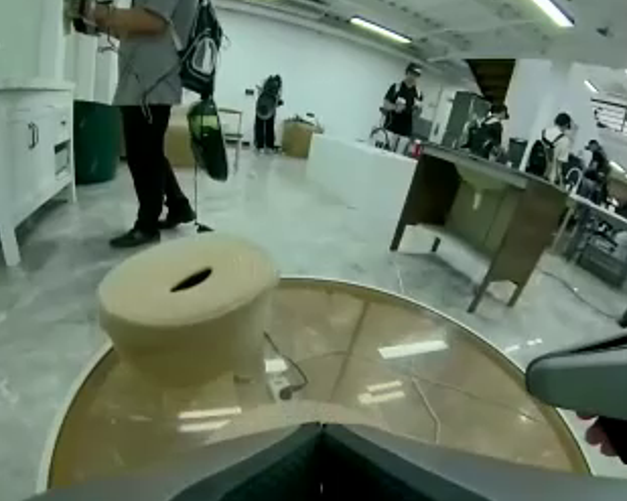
- Estimate depth: the person seen at x=151, y=69.
- approximately 110cm
- Please tell me whether the spot at x=412, y=252 or the spot at x=390, y=45 is farther from the camera.
- the spot at x=390, y=45
- Give me the depth of the spot at x=461, y=171.
- approximately 173cm
- The spot at x=583, y=209 or the spot at x=429, y=5, farther from camera?
- the spot at x=429, y=5
